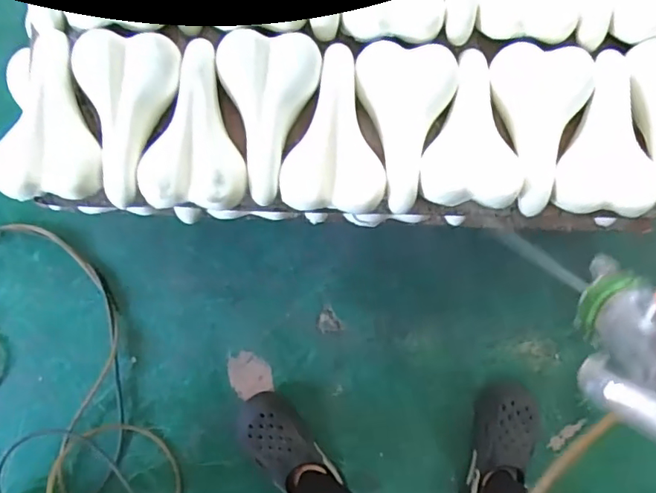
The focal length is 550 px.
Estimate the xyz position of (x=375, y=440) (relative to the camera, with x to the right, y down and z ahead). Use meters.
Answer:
(0.100, 0.403, 1.142)

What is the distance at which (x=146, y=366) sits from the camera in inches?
44.34

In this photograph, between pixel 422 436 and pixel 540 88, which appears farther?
pixel 422 436

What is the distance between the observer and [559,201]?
884 mm

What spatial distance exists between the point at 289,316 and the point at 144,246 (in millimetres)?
337

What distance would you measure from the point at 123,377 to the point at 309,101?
26.68 inches

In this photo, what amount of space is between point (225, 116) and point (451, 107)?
1.204ft

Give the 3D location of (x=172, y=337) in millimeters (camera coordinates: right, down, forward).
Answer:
(-322, 188, 1135)

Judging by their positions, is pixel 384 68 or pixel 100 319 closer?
pixel 384 68

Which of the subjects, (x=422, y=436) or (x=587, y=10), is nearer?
(x=587, y=10)

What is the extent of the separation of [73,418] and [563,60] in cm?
111.8

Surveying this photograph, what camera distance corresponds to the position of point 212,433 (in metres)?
1.130

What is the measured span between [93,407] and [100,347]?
0.122 metres

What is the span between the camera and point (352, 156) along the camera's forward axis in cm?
85.7

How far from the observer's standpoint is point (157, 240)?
3.766ft

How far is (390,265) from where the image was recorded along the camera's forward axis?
3.816 feet

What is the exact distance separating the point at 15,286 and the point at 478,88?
98.8 centimetres

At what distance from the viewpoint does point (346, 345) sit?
115.4 centimetres

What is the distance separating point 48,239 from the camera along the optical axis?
1141 mm

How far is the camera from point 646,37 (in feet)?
2.961

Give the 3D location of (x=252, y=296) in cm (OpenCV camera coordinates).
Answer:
(-15.9, 10.6, 115.5)
